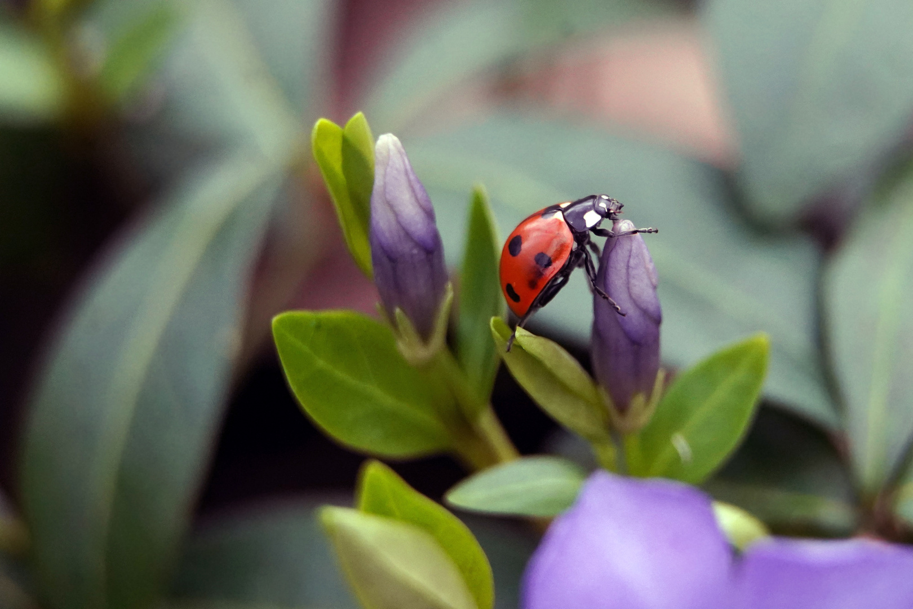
The range from the camera to the green leaf near [683, 250] is 3.6 inches.
Looking through the camera, the ladybug near [555, 253] is about 2.6 inches away.
The distance between the lens and the second purple flower bud near [404, 239] is 2.4 inches.
